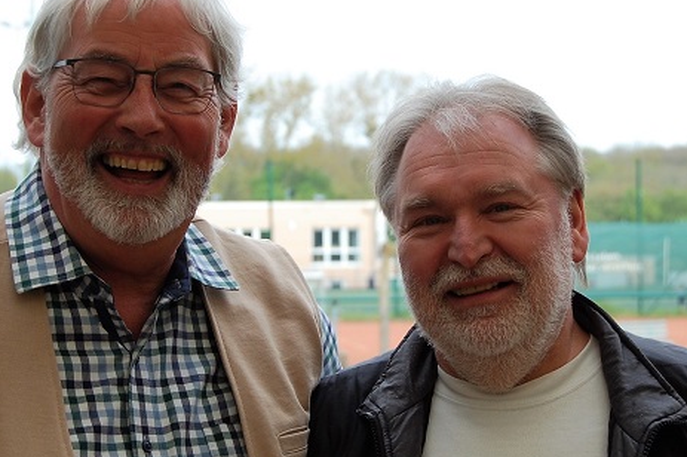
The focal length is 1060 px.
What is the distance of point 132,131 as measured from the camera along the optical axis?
203 cm

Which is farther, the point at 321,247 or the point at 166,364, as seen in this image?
the point at 321,247

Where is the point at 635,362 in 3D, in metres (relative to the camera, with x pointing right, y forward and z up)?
(0.55, 2.02, -0.26)

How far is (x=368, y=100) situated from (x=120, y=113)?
42.5m

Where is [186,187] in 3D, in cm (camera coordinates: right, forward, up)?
(-31, 209, 8)

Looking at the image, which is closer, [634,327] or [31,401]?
[31,401]

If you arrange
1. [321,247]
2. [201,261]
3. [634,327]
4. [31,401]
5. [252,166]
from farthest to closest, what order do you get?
[252,166], [321,247], [634,327], [201,261], [31,401]

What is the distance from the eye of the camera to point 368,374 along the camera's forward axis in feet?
7.39

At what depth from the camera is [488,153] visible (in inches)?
81.4

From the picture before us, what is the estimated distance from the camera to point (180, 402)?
2.04 meters

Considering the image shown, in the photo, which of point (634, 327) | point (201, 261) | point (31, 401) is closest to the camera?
point (31, 401)

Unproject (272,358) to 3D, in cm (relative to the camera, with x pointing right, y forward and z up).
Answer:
(-15, 227, -28)

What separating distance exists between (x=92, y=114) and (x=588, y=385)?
3.60ft

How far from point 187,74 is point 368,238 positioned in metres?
31.2

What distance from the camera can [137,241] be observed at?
2015mm

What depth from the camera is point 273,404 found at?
7.18 feet

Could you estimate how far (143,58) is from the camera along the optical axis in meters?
2.04

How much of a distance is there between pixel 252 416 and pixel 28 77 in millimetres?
823

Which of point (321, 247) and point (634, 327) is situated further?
point (321, 247)

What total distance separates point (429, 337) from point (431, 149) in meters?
0.37

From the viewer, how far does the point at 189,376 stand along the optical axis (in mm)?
2093

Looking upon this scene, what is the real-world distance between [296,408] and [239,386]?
0.56 feet

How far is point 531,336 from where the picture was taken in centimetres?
204
